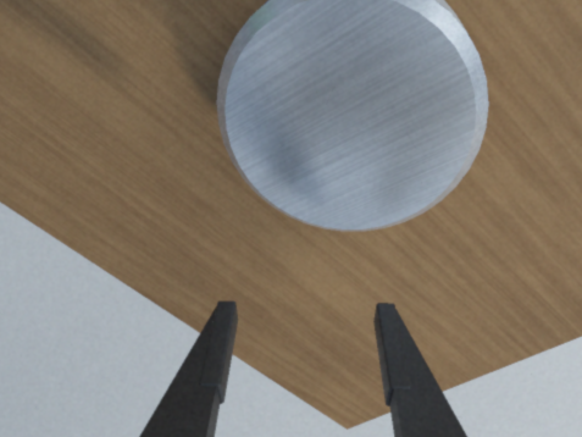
Input: Give an estimate of the distance between the can at (353, 108) and the point at (509, 426). Report lengths in mm.
Output: About 246mm
Input: Give an estimate of the distance between the point at (220, 211) and the point at (120, 304). Report lengths in mm.
Output: About 106mm
Input: Give an estimate of the distance between the point at (362, 420) and the point at (278, 188). Report lengths in mm.
Output: About 211mm
Input: Give an estimate of the distance between the point at (4, 140) and the point at (337, 49). Report lengths in mm.
Output: About 171mm
Input: Work out how far the point at (362, 420) is from the camera's viewpoint. Report lengths in mm.
Output: About 291mm
Input: Give the depth of the can at (353, 108) relative to the camera. Report lengths in mm.
Output: About 129mm
Input: hey which is further back, the point at (220, 211) or the point at (509, 426)
Output: The point at (509, 426)
